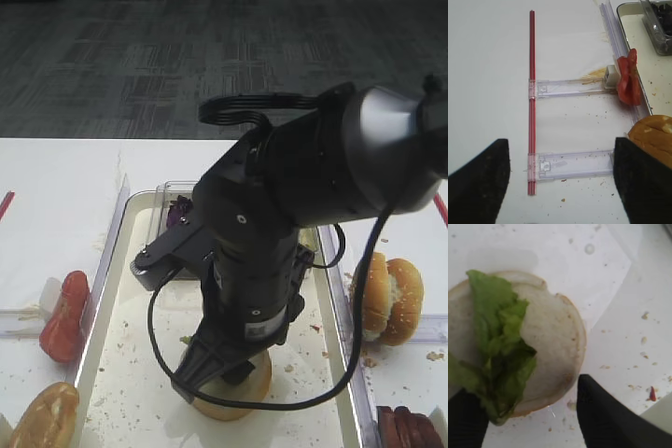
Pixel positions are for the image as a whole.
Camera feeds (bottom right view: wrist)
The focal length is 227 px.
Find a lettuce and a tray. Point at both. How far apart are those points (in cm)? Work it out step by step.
Lettuce: pixel (498, 352), depth ≈ 11.0 cm
Tray: pixel (607, 284), depth ≈ 13.9 cm
Offset in the image plane ≈ 7.3 cm
Depth offset = 13.9 − 11.0 = 2.9 cm
Distance = √(offset in the image plane² + depth offset²) = √(7.3² + 2.9²) = 7.9 cm
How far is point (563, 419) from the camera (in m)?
0.162
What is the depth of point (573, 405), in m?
0.160
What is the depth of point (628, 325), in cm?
14.8
